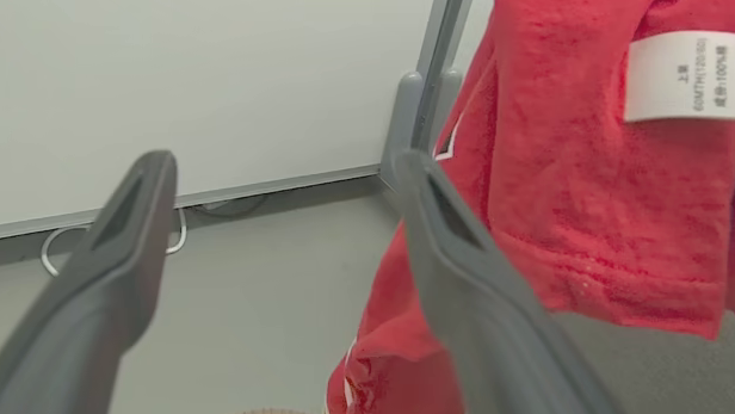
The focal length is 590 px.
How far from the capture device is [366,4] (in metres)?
0.757

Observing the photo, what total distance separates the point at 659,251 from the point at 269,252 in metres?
0.725

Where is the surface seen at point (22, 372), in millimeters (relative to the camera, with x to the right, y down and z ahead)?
(-39, 19, 64)

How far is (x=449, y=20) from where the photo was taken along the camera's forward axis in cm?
84.8

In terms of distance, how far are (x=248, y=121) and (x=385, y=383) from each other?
1.867 feet

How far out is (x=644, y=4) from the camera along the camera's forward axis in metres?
0.169

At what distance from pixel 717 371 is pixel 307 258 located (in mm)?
526

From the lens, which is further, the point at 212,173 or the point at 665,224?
the point at 212,173

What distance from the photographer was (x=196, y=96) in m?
0.708

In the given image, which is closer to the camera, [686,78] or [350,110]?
[686,78]

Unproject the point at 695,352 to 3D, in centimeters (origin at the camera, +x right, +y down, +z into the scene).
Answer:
(24.2, 10.6, 47.5)

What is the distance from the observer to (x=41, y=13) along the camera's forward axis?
0.555 metres

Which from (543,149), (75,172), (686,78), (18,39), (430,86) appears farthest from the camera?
(430,86)

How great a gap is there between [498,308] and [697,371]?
473mm

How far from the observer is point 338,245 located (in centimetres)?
89.9

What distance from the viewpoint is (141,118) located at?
68.9cm

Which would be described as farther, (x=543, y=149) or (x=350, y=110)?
(x=350, y=110)

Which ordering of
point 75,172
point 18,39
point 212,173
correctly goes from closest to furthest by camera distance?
point 18,39 < point 75,172 < point 212,173

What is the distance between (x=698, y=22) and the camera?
164mm

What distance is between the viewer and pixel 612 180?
0.173 meters

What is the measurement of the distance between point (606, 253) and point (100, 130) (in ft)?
2.089

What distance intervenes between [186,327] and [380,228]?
351 millimetres

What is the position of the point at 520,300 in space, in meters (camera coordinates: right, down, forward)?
(0.018, 0.011, 0.075)
